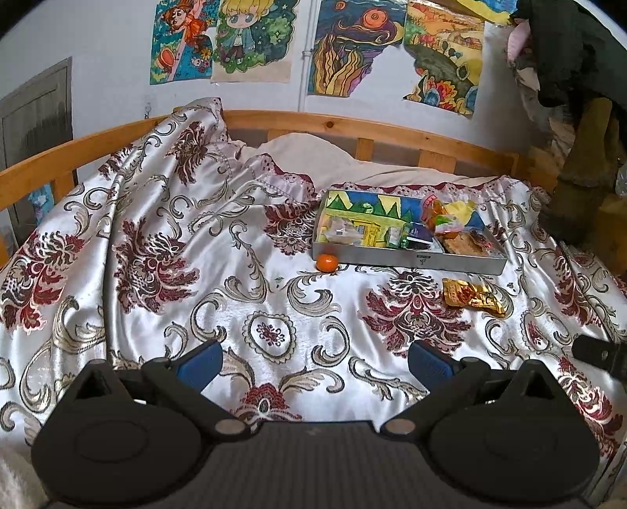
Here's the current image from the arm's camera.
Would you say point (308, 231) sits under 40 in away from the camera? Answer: Yes.
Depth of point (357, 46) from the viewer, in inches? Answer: Depth: 25.9 in.
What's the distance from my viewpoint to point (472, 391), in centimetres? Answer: 7.3 cm.
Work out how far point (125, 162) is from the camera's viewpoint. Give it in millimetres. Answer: Roughly 399 mm from the viewpoint.
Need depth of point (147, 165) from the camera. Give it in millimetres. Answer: It's about 453 mm away.
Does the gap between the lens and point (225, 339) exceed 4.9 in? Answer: Yes.
